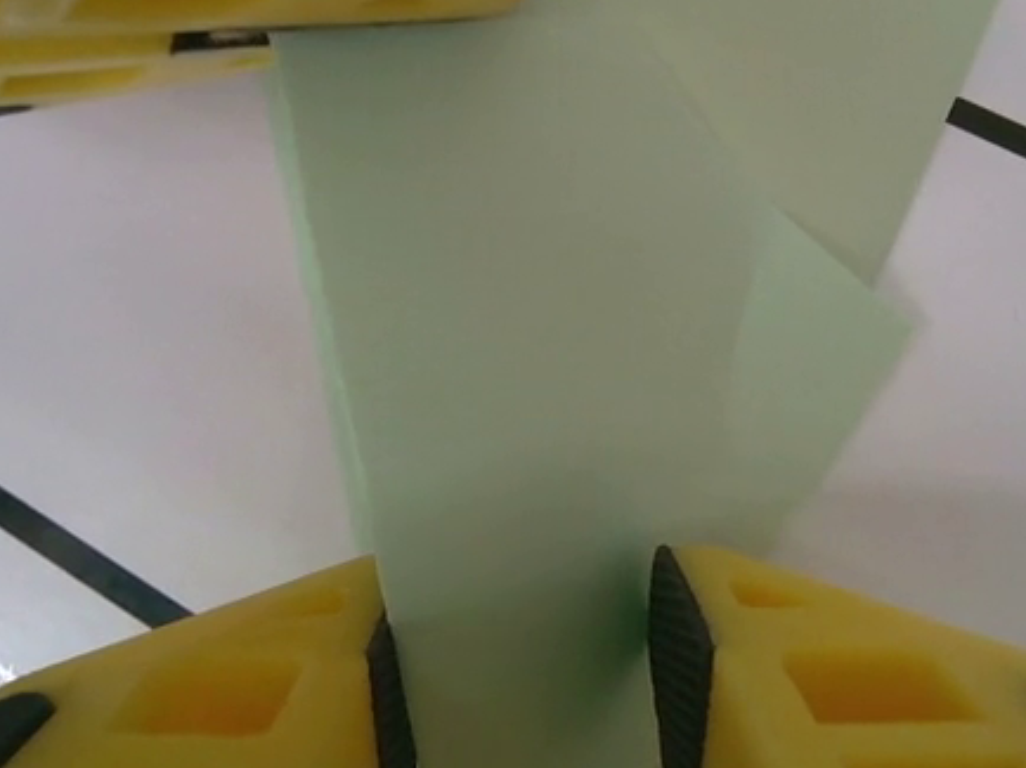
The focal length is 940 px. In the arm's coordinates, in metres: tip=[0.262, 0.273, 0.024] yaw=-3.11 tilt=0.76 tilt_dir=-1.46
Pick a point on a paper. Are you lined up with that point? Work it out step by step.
Paper: pixel (523, 391)
Where the gripper would land, going straight down: (547, 596)
Offset right in the image ≈ -0.002 m
Offset up in the image ≈ 0.023 m
Image right, in the arm's axes = (cos(yaw), sin(yaw)) = (cos(-3.11), sin(-3.11)) = (-1.000, -0.032)
Image up, in the arm's axes = (-sin(yaw), cos(yaw)) = (0.032, -1.000)
Move = offset right × image right + offset up × image up = -0.002 × (-1.000, -0.032) + 0.023 × (0.032, -1.000) = (0.003, -0.023) m
Goal = tip + move = (0.262, 0.273) + (0.003, -0.023) = (0.265, 0.250) m
Distance to move = √(0.003² + (-0.023)²) = 0.023 m
Lined up (within 0.02 m)? 0.023 ≥ 0.02, so no
